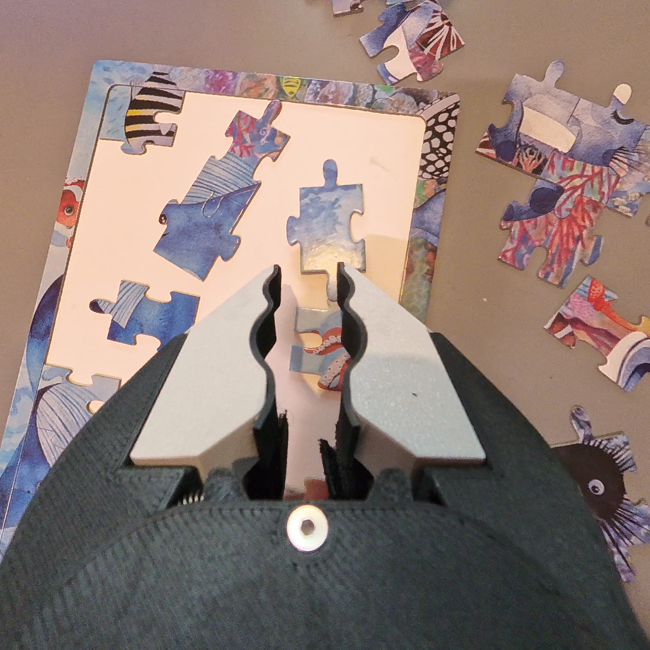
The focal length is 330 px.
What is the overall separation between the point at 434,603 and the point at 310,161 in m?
0.182

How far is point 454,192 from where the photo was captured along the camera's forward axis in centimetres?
17.0

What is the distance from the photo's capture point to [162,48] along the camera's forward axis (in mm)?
180

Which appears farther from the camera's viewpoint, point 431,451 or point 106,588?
point 431,451

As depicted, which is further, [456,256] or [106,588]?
[456,256]

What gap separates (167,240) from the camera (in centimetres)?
17.7

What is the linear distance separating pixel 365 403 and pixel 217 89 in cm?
19.9

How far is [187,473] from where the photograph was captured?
0.203 feet

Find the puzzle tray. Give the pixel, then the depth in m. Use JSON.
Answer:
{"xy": [425, 232], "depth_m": 0.170}

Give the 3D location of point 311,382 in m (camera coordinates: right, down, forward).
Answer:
(-0.007, 0.029, 0.172)

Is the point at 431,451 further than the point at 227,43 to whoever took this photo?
No

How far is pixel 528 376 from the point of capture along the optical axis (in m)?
0.166

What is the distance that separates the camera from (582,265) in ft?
0.547

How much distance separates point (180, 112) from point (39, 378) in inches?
6.77

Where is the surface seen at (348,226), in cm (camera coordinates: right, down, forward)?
(1.2, -5.3, 17.2)

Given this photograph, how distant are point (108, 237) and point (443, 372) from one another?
0.192 m

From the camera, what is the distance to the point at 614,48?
166 mm

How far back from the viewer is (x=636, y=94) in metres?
0.165

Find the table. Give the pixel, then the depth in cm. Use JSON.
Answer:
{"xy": [5, 123], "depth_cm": 18.4}
